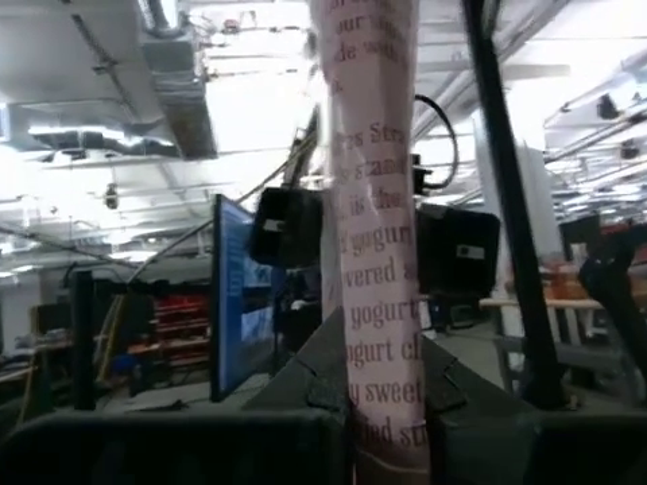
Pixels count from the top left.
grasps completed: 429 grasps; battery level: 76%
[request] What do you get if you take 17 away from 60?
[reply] 43
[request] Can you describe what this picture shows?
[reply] A dark gripper holds a pink plastic package printed with red words, in a workshop-like room with a screen, tables and exposed ceiling ducts.
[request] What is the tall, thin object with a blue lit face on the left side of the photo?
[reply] A monitor
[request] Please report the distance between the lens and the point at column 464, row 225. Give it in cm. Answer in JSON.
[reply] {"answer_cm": 32}
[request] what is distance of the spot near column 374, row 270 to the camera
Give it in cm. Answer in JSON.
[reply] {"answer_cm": 7}
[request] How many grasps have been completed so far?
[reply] 429 grasps have been completed.
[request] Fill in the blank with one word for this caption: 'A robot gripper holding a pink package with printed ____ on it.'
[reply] Text
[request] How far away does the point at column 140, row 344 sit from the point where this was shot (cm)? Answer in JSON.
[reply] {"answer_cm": 621}
